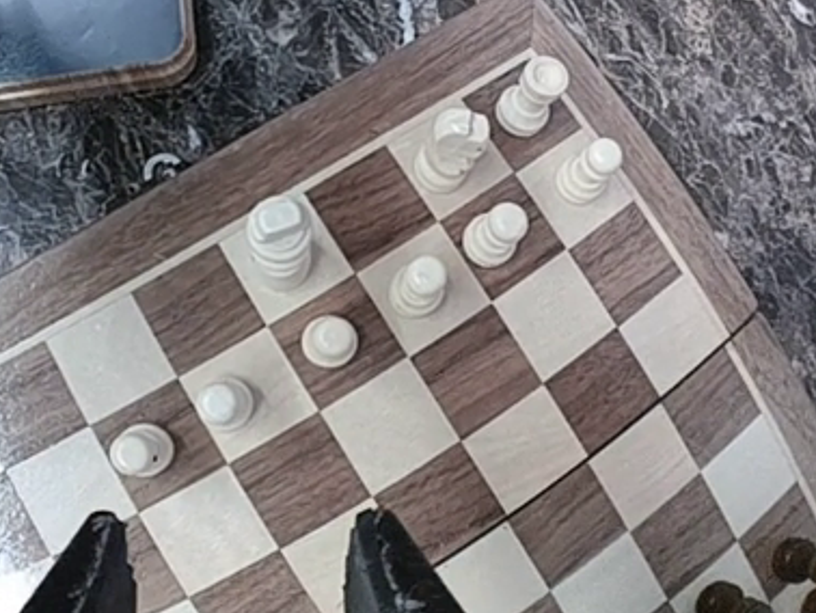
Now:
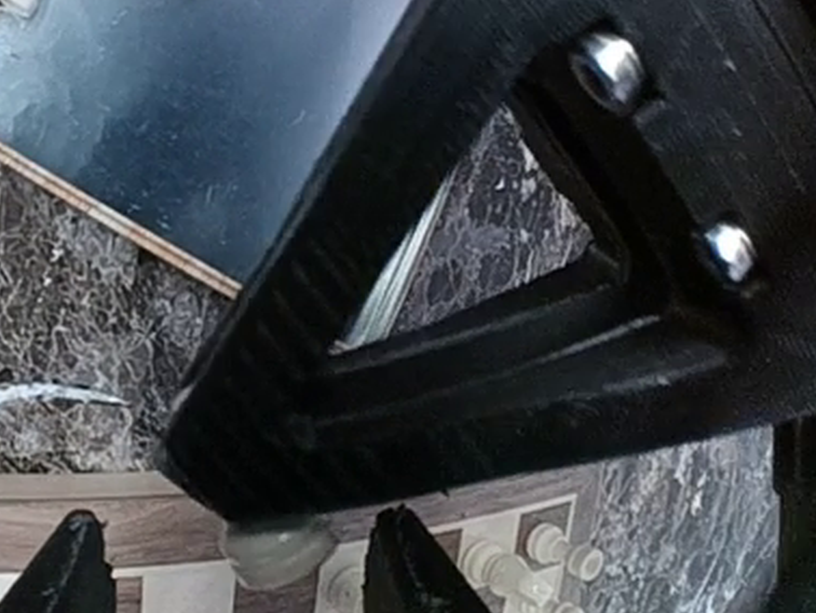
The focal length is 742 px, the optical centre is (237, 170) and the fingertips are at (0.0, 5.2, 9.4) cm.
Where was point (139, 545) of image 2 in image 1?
[22, 312]
